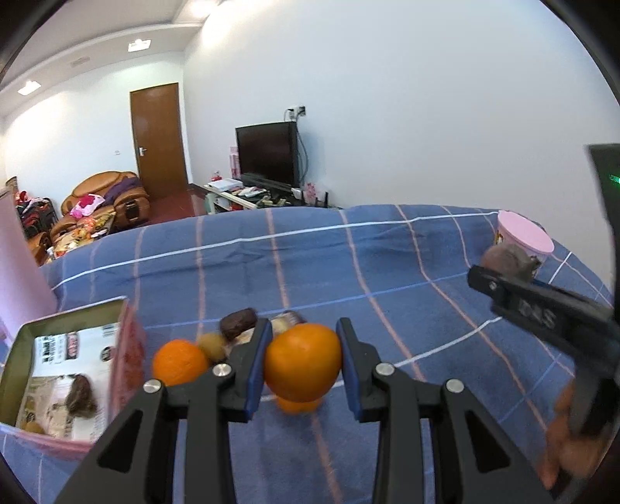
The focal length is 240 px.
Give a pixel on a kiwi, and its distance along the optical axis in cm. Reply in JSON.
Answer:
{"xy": [212, 345], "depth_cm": 17.3}

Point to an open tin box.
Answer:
(23, 348)

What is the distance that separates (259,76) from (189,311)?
2.061 meters

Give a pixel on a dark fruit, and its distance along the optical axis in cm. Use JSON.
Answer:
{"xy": [238, 324], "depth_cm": 18.6}

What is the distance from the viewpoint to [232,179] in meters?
2.015

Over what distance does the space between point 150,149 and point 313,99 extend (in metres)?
3.232

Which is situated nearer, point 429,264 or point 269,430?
point 269,430

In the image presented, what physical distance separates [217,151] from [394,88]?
2.304 metres

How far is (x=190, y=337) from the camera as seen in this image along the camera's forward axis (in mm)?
203

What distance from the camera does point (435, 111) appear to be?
766mm

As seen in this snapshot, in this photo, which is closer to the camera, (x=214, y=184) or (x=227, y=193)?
(x=227, y=193)

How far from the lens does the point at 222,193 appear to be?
1809 millimetres

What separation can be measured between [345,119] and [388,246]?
1184 millimetres

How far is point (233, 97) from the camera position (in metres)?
1.874

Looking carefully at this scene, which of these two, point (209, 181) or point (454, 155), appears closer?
point (454, 155)

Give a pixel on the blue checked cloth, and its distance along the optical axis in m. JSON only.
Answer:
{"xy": [348, 263], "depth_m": 0.273}

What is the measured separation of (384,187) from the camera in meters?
1.149

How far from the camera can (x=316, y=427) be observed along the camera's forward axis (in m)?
0.135

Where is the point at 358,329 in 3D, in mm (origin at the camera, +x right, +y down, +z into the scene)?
(52, 60, 210)

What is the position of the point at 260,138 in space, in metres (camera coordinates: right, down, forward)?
(-0.310, -0.927, 1.540)

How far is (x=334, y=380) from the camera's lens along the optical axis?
0.311ft
